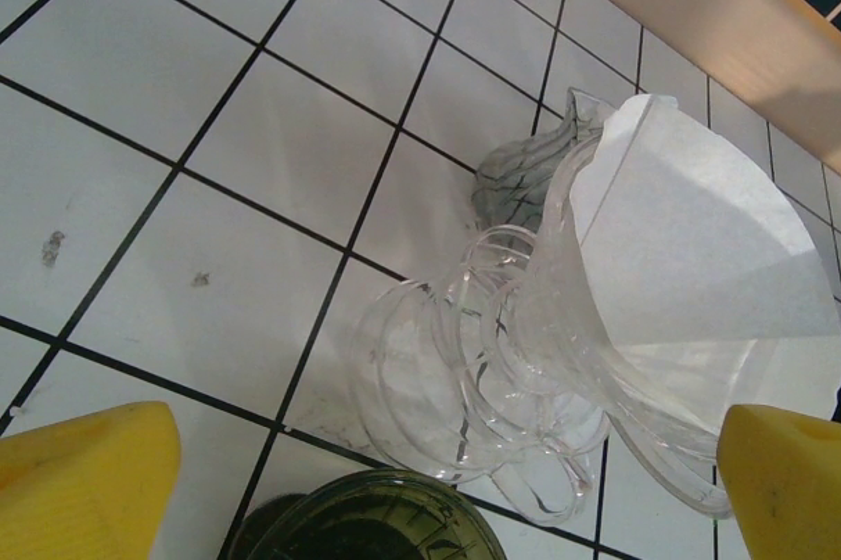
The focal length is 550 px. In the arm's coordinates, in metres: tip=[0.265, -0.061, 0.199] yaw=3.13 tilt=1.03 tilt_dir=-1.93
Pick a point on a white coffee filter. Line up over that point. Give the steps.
White coffee filter: at (693, 255)
Spot straight below the gripper: (231, 479)
Gap right in the picture ≈ 0.112 m
Gap up in the picture ≈ 0.067 m
Picture right, in the arm's axes = (cos(yaw), sin(yaw)) = (cos(3.13), sin(3.13)) = (-1.000, 0.012)
Picture up, in the arm's axes = (-sin(yaw), cos(yaw)) = (-0.012, -1.000)
Move = gap right * picture right + gap up * picture up = 0.112 * (-1.000, 0.012) + 0.067 * (-0.012, -1.000) = (-0.113, -0.066) m
New position = tip + move = (0.265, -0.061) + (-0.113, -0.066) = (0.152, -0.127) m
Length of the move = sqrt((-0.113)^2 + (-0.066)^2) = 0.131 m
Lined up to begin with (within 0.02 m)? 0.131 >= 0.02, so no
